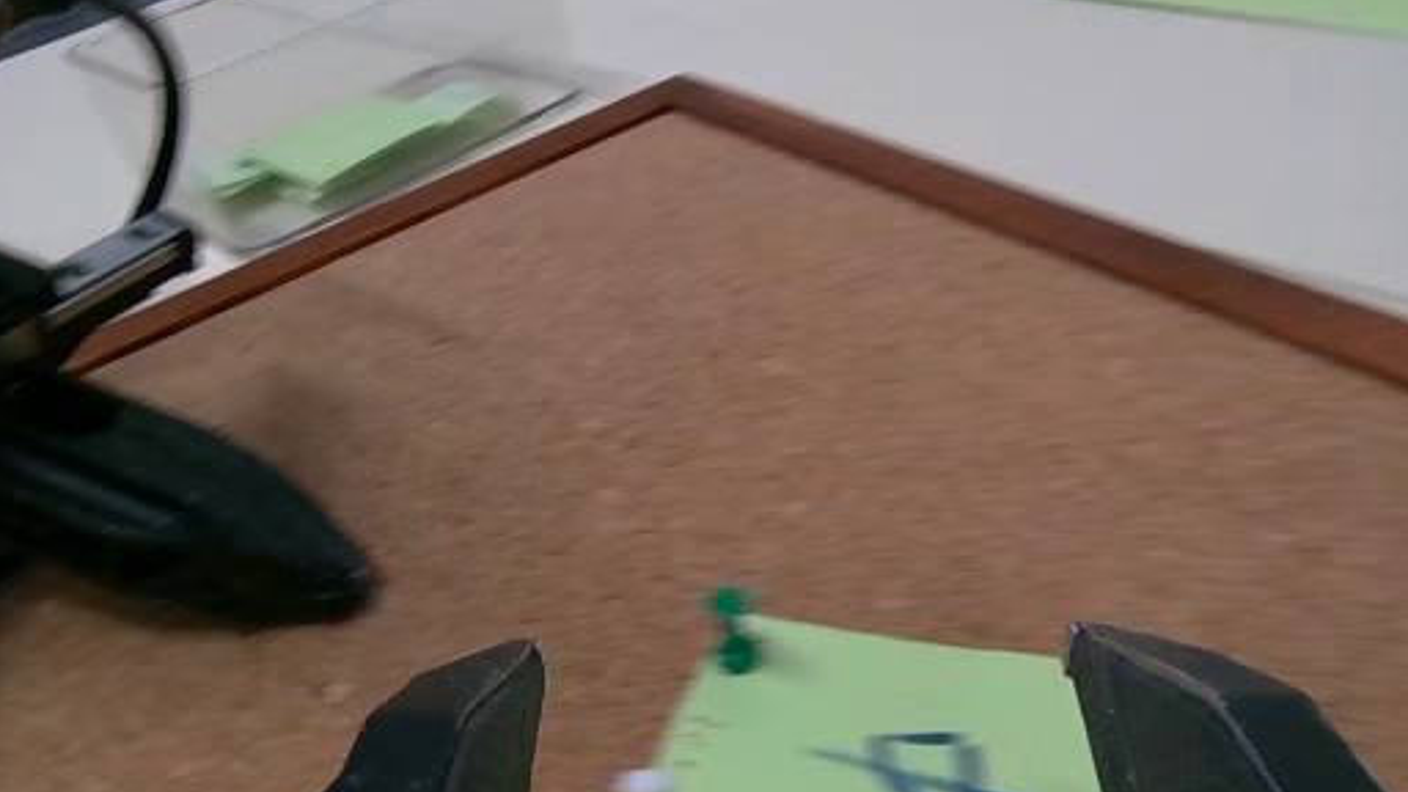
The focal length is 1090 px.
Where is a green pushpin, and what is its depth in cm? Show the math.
Pixel: (738, 653)
Endpoints: (727, 586), (741, 673)
Size in the image = √((741 - 727)² + (673 - 586)²) = 88 px
True size ≈ 1.4 cm
Depth = focal length · true size / size in the image = 1090 · 1.4 / 88 = 17.3 cm
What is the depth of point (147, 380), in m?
0.271
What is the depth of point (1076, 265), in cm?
23.9
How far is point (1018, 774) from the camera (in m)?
0.147
